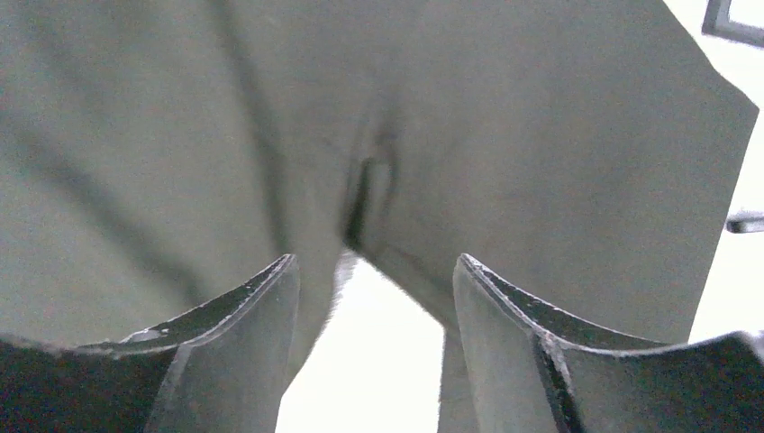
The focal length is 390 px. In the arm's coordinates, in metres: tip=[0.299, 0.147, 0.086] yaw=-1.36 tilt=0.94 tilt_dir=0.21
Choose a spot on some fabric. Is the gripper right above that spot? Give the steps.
Fabric: pixel (234, 133)
Going straight down, the gripper lands at: (376, 254)
Error right in the image ≈ -0.081 m
Error up in the image ≈ 0.070 m
Image right, in the arm's axes = (cos(yaw), sin(yaw)) = (cos(-1.36), sin(-1.36)) = (0.209, -0.978)
Image up, in the arm's axes = (-sin(yaw), cos(yaw)) = (0.978, 0.209)
Move = error right · image right + error up · image up = -0.081 · (0.209, -0.978) + 0.070 · (0.978, 0.209) = (0.052, 0.094) m
New position = tip + move = (0.299, 0.147) + (0.052, 0.094) = (0.351, 0.241) m
Length of the move = √(0.052² + 0.094²) = 0.107 m
Lined up (within 0.02 m)? 0.107 ≥ 0.02, so no
